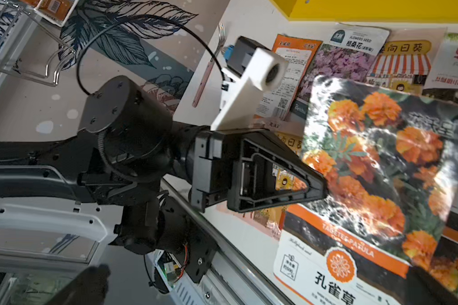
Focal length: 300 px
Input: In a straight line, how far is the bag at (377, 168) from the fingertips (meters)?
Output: 0.151
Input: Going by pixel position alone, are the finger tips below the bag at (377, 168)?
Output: yes
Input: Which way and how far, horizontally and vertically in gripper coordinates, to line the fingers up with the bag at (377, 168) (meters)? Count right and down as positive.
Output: 0.089, 0.044
